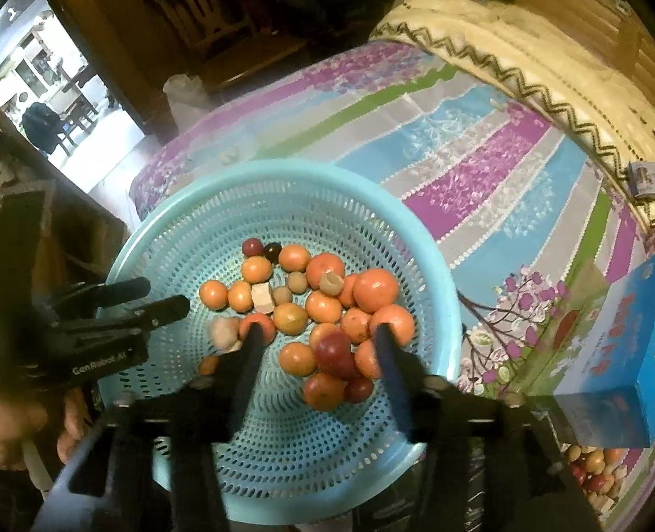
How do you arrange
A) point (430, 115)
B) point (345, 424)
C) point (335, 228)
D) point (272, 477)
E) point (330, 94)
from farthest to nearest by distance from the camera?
point (330, 94), point (430, 115), point (335, 228), point (345, 424), point (272, 477)

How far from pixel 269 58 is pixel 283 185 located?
0.855 metres

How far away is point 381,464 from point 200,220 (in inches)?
12.28

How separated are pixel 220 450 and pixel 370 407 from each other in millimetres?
165

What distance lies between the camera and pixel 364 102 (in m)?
0.450

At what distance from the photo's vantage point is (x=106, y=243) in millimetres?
1105

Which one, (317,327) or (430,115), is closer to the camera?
(317,327)

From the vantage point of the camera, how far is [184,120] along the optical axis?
3.488 ft

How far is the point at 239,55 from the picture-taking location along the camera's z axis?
843 millimetres

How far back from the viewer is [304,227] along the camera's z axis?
32.6cm

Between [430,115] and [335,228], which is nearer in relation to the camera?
[335,228]

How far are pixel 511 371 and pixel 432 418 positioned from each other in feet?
0.878

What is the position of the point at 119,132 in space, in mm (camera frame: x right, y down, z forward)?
(-1889, -1233, 1710)

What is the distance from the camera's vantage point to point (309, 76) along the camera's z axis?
54.3cm

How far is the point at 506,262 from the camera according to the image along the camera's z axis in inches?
11.94

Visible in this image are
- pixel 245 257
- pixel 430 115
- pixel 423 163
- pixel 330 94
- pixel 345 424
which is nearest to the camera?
pixel 345 424

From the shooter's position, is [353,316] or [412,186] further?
[412,186]

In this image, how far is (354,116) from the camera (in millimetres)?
436

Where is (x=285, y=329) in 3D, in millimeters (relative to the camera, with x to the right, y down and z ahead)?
(-45, 69, 287)

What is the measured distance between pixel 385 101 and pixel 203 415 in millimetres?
545

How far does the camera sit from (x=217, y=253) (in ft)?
1.103

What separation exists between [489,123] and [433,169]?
0.692 feet

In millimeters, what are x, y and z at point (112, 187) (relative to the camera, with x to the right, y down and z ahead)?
(-1511, -560, 1405)
